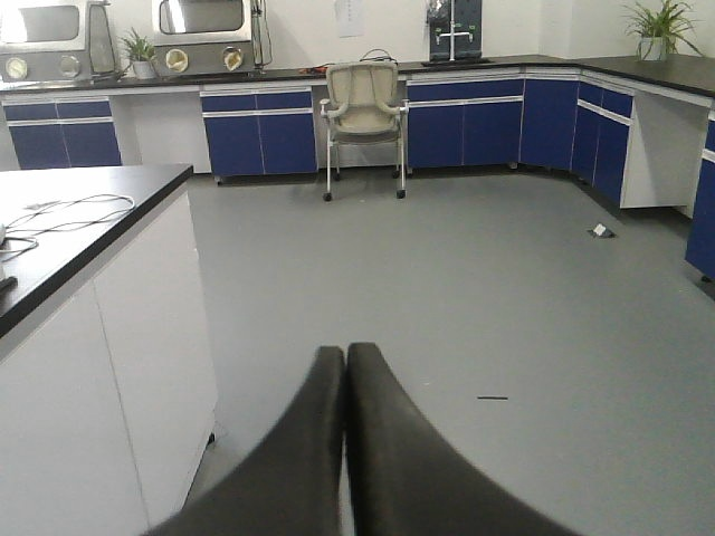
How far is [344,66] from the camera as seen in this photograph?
3.322 metres

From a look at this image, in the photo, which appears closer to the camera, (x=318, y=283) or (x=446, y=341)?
(x=446, y=341)

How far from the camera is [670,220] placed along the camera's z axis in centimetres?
296.2

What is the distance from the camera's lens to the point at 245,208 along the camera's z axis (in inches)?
141.32

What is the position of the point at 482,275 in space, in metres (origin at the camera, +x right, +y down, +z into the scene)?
(0.623, 0.143, 2.465)

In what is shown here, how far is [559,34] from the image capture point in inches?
151.35

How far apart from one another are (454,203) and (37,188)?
259.6 centimetres

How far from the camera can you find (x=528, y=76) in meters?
3.717

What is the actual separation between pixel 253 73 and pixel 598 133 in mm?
2363

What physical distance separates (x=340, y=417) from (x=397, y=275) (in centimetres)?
244.4

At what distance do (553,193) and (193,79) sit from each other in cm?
255.5

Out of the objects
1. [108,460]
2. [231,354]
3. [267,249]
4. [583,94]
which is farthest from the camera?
[583,94]

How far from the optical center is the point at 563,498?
131.3 centimetres

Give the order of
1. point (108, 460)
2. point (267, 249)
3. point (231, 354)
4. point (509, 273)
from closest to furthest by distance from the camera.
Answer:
point (108, 460), point (231, 354), point (509, 273), point (267, 249)

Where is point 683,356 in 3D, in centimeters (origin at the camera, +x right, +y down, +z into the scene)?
(111.4, 37.2, 181.0)

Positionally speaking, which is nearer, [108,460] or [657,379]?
[108,460]

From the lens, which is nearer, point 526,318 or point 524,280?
point 526,318

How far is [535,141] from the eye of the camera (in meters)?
3.831

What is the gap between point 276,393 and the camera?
1.753m

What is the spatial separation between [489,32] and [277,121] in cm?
184.3

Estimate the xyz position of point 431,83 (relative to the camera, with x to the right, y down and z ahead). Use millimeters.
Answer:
(610, -1103, 3785)

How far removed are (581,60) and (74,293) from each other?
3.613m

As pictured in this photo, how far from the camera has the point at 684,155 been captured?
9.282 ft
